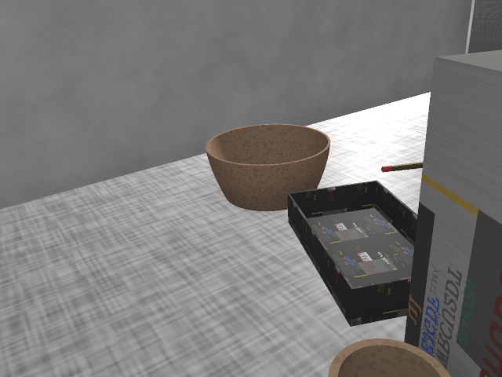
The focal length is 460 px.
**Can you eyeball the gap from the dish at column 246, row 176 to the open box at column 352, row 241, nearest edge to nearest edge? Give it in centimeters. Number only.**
1.5

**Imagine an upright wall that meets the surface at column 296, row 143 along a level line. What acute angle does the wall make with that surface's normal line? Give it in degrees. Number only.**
76

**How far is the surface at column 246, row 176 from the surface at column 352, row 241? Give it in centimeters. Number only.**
12.5

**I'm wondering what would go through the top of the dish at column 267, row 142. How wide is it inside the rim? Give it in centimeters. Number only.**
13.7

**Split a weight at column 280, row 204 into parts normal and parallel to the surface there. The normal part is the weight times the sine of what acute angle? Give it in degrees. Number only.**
21

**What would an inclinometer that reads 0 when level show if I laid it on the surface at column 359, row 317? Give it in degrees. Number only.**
90

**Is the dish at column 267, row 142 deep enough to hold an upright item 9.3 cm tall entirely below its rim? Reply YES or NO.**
NO

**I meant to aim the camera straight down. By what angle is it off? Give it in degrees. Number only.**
65

